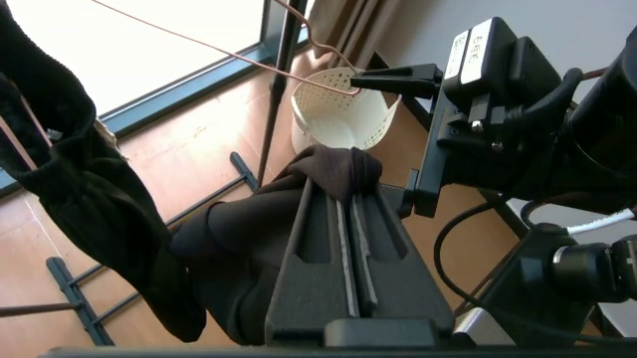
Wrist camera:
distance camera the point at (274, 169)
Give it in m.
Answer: 1.501
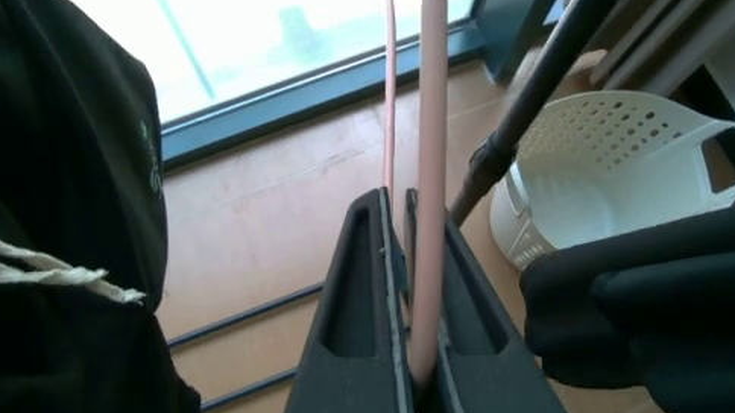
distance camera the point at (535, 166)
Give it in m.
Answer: 1.278
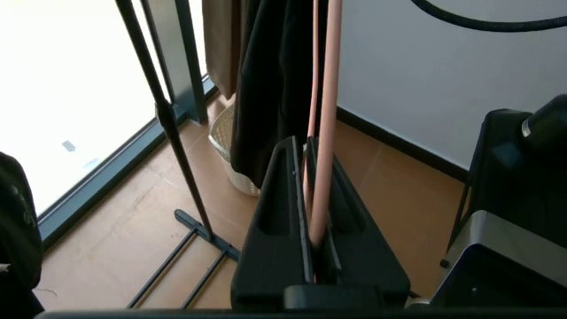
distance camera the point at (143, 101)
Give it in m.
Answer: 1.499
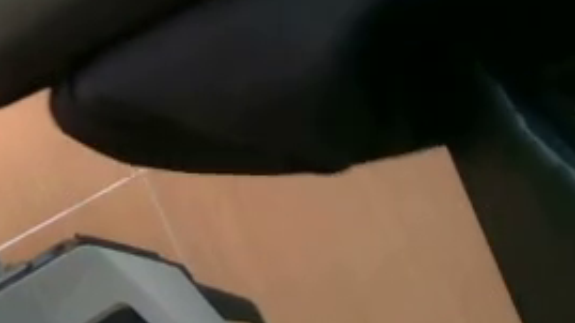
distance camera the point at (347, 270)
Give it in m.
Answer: 1.468
